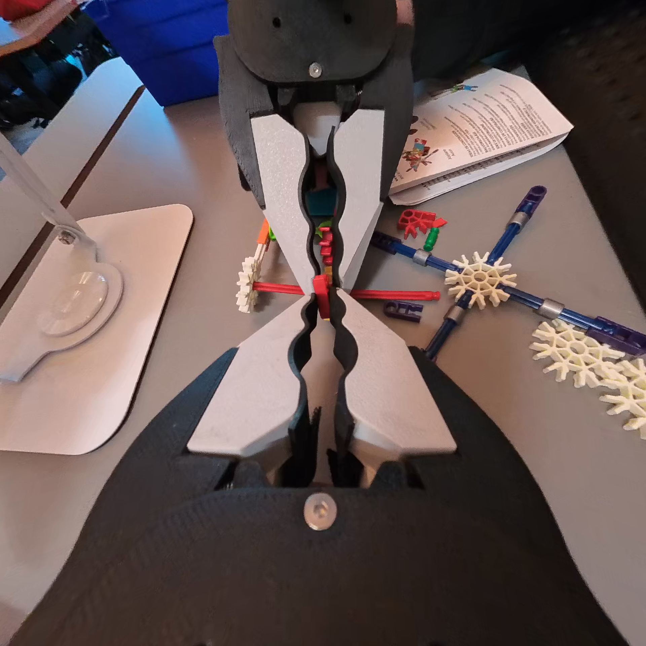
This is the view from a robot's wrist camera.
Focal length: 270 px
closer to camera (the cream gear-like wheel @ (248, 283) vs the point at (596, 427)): the point at (596, 427)
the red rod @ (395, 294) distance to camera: 17.3 centimetres
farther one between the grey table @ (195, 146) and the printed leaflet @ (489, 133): the grey table
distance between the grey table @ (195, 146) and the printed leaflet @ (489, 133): 30.6 centimetres
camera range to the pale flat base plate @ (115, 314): 22.3 centimetres
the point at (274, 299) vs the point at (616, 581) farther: the point at (274, 299)
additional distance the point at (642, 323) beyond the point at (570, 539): 2.9 centimetres
